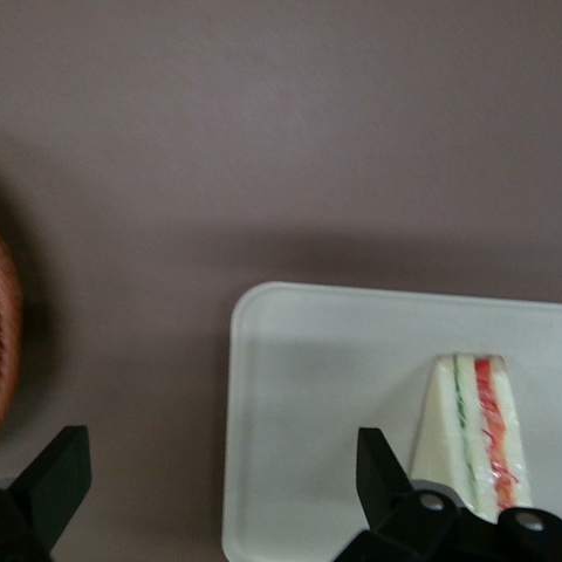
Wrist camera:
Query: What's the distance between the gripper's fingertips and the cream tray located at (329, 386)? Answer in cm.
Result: 20.3cm
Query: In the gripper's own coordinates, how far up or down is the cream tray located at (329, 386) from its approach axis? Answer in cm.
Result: 5.6cm down
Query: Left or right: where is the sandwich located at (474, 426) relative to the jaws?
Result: Right
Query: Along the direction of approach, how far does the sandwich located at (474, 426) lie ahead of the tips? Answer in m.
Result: 0.134m
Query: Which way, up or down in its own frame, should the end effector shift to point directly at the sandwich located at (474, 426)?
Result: Down
